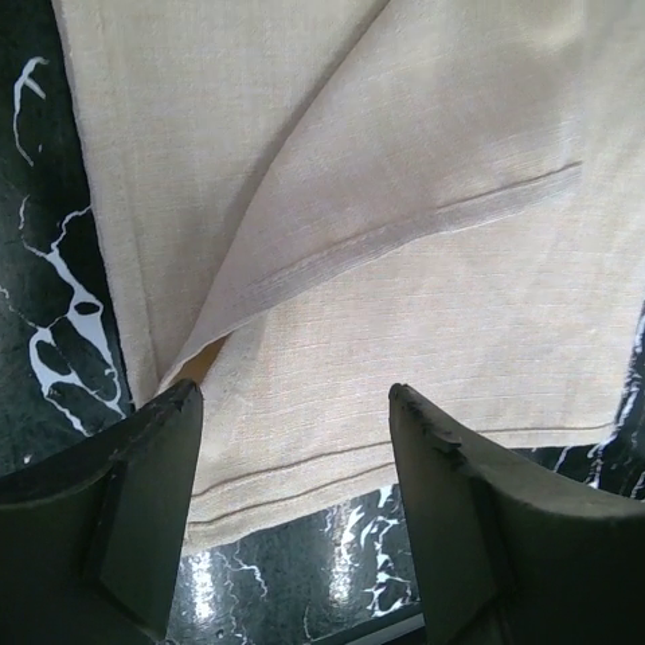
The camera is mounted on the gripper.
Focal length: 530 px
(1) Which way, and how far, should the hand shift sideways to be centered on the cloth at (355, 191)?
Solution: From here, 1.7 centimeters to the right.
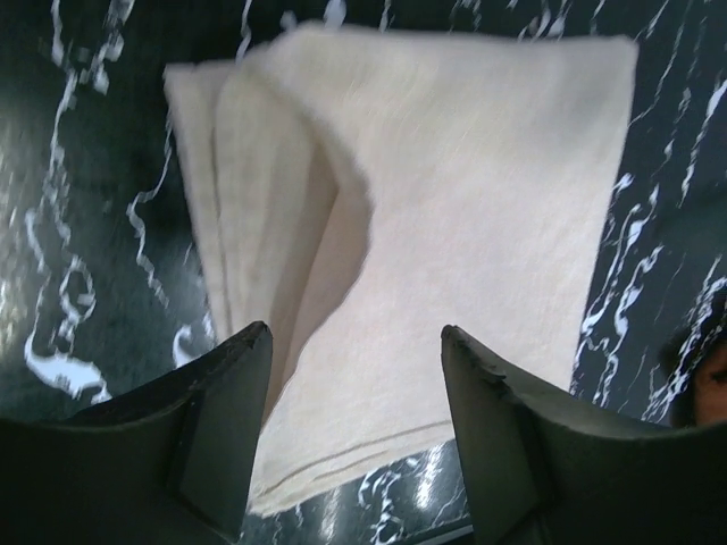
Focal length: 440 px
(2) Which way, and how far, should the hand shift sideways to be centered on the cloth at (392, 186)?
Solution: From here, 1.5 centimeters to the right.
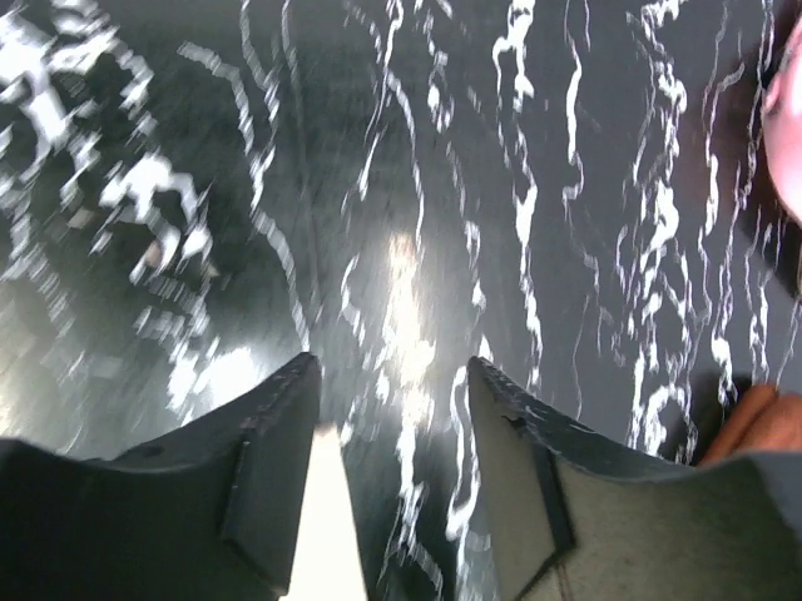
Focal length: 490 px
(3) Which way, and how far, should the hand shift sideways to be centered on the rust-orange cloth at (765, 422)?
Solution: From here, 29.7 centimeters to the right.
